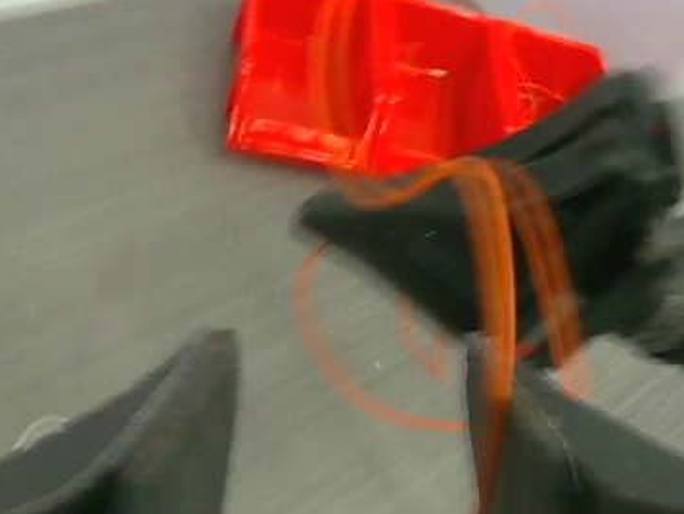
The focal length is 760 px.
camera to pixel [372, 256] distance pls
About 27.6 cm.
how far away is pixel [443, 60] from the camera in this shot
Approximately 74.9 cm.
Out of pixel [179, 37] and pixel [146, 338], which one is the farther away?
I'd go with pixel [179, 37].
Depth to pixel [292, 106], please.
Its depth is about 68.1 cm.
Q: distance between pixel [182, 420] and pixel [146, 338]?
They're about 45.2 cm apart.
Range to pixel [182, 420]?
Roughly 10.0 cm from the viewpoint.
What's the z-distance of pixel [353, 91] from the camera?
Pixel [353, 91] sits about 68.4 cm away.
